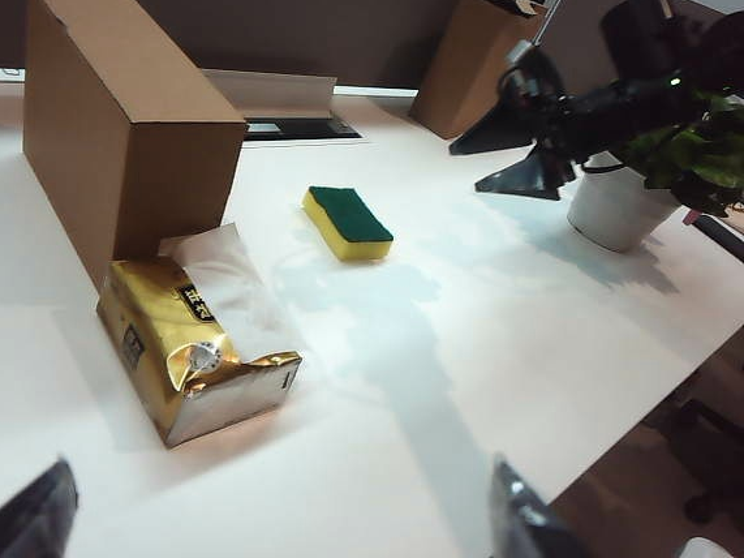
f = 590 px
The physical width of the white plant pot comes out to 5.1 inches.
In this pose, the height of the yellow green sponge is 1.1 inches.
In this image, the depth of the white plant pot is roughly 36.0 inches.
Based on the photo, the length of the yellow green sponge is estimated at 4.6 inches.
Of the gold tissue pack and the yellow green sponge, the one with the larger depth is the yellow green sponge.
